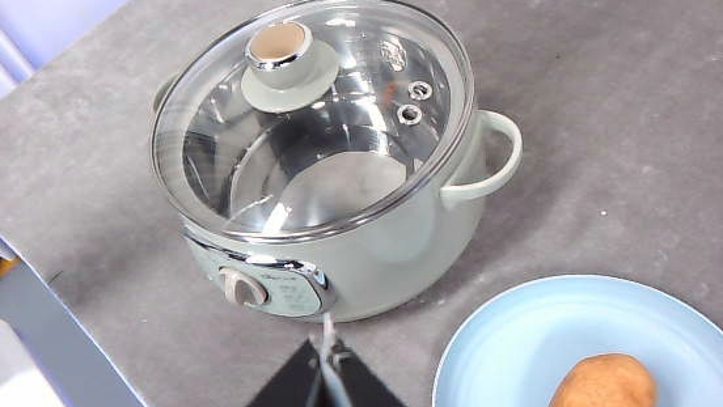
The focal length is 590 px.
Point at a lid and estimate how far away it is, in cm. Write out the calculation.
Position in the image: (307, 81)
Edge pixels: (169, 193), (459, 42)
Span in pixels = sqrt((459 - 169)**2 + (193 - 42)**2) = 327 px
Physical span ~ 23.4 cm
Distance from the camera = focal length * physical span / span in pixels = 590 * 23.4 / 327 = 42.2 cm
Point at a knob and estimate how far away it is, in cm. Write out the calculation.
Position in the image: (242, 291)
Edge pixels: (222, 281), (266, 300)
Span in pixels = sqrt((266 - 222)**2 + (300 - 281)**2) = 48 px
Physical span ~ 3.3 cm
Distance from the camera = focal length * physical span / span in pixels = 590 * 3.3 / 48 = 40.6 cm
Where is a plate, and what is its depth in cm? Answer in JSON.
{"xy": [504, 364], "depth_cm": 42.0}
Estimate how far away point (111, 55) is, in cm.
76.6
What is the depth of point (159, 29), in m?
0.775
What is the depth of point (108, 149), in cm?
66.5
